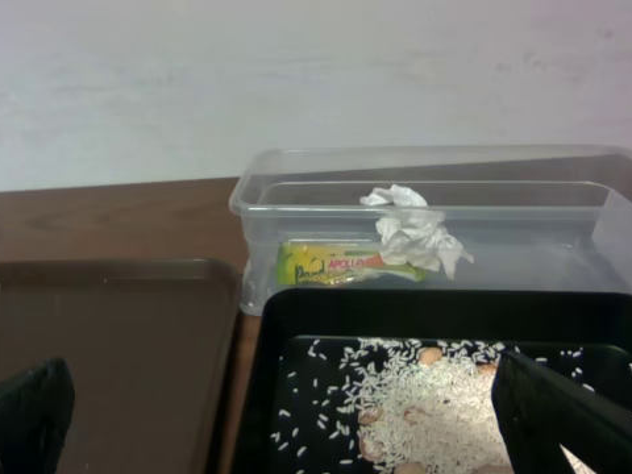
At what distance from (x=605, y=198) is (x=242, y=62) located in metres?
0.415

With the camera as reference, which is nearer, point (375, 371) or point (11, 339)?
point (375, 371)

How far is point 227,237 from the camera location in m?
0.472

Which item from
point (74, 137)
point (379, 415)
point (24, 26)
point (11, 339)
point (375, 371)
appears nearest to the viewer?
point (379, 415)

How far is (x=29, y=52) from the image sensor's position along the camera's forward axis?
0.507 metres

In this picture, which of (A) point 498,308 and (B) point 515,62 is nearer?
(A) point 498,308

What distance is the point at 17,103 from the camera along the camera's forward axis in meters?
0.537

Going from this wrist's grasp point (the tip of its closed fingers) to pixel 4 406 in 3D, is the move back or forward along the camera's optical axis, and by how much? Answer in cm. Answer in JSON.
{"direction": "back", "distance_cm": 2.6}

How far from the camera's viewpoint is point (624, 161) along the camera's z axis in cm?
36.8

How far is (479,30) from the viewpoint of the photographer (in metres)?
0.541

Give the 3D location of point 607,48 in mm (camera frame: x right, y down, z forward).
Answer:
(360, -235, 563)

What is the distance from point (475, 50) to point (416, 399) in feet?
1.481

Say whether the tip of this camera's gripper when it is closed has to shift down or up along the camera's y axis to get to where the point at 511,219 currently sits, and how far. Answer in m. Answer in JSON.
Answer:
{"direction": "up", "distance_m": 0.047}

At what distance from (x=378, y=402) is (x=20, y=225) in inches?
19.08

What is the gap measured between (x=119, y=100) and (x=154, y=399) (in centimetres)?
42.1

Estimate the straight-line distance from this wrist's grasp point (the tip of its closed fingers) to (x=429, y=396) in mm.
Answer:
222

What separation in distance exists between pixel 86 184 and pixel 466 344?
0.553m

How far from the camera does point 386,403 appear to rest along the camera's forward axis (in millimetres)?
285

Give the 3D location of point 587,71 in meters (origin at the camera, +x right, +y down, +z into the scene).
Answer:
(0.345, -0.211, 0.577)

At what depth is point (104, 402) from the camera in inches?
11.17

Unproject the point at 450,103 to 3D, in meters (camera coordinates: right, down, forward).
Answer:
(0.177, -0.178, 0.585)

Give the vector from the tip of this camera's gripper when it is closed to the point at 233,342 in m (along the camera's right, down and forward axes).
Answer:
(-0.056, 0.050, 0.242)

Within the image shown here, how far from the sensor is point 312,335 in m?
0.338

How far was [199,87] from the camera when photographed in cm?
54.7

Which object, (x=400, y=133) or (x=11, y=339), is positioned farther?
(x=400, y=133)

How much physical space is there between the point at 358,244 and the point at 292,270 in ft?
0.198

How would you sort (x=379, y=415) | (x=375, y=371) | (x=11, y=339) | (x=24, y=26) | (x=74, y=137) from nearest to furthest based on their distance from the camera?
(x=379, y=415) < (x=375, y=371) < (x=11, y=339) < (x=24, y=26) < (x=74, y=137)
